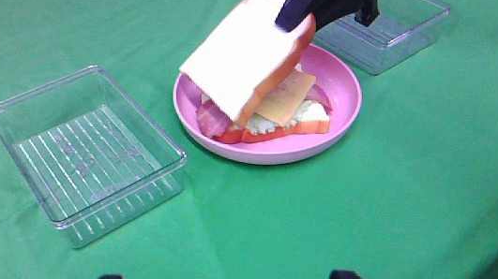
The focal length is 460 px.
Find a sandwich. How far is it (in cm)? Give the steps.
Location: (259, 96)
Edges: (239, 3), (265, 139)
Size in the image = √((265 − 239)² + (139 − 3)²) = 138 px
Real size ≈ 14.0 cm
Depth = focal length × real size ÷ size in the image = 460 × 14.0 ÷ 138 = 46.7 cm
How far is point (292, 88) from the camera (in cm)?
51.6
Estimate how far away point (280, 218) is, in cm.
44.6
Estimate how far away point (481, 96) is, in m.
0.55
